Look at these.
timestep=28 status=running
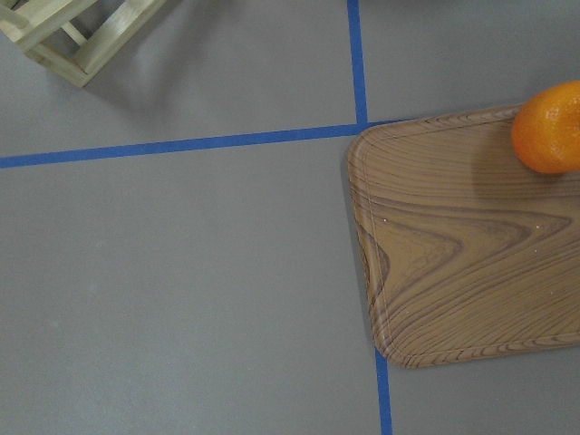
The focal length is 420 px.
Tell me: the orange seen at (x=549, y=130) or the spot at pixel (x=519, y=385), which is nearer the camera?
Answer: The orange seen at (x=549, y=130)
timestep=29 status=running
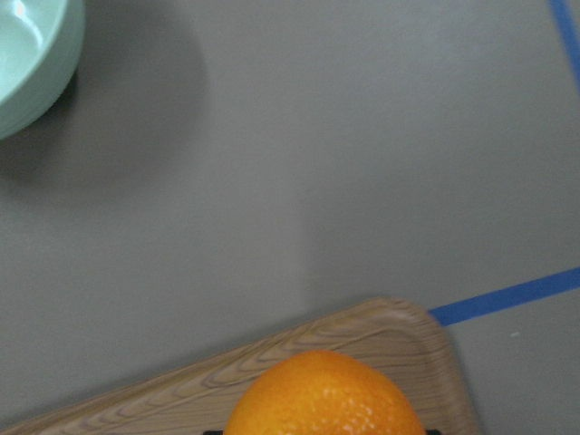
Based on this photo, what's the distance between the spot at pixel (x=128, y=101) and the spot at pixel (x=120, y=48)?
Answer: Approx. 3.8 centimeters
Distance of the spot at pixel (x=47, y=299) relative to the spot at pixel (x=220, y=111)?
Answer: Approx. 15.5 centimeters
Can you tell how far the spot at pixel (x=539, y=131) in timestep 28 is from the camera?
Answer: Approx. 31.9 centimeters
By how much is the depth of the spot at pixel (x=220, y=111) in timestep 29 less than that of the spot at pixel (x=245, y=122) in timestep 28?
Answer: 11.3 centimeters
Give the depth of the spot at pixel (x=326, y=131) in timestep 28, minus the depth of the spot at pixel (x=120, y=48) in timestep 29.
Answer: 10.4 centimeters
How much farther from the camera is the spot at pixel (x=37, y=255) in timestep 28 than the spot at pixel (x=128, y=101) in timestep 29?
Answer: 12.5 centimeters
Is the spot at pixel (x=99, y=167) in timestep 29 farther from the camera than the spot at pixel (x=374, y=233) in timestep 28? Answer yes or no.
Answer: No
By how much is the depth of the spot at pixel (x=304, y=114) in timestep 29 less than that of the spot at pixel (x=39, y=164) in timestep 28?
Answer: 12.3 centimeters
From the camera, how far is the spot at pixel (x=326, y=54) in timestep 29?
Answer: Approx. 27.7 centimeters
